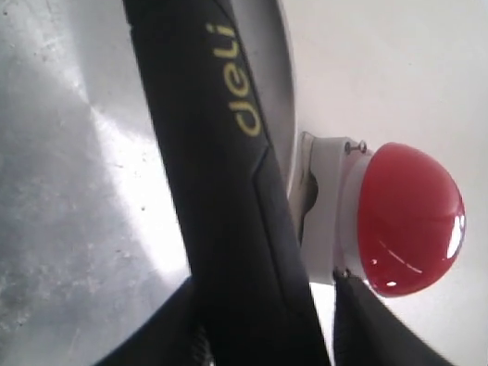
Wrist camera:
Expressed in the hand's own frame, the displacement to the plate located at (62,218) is 0.066 meters to the left, 0.014 meters up and 0.027 meters forward.
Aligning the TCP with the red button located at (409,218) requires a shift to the right.
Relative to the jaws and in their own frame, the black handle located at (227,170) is 0.011 meters to the left, 0.043 meters up and 0.015 meters back.
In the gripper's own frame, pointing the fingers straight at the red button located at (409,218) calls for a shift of 0.069 meters to the right and 0.025 meters down.
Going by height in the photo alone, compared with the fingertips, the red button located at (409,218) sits higher.
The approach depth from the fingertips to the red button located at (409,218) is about 0.113 meters.
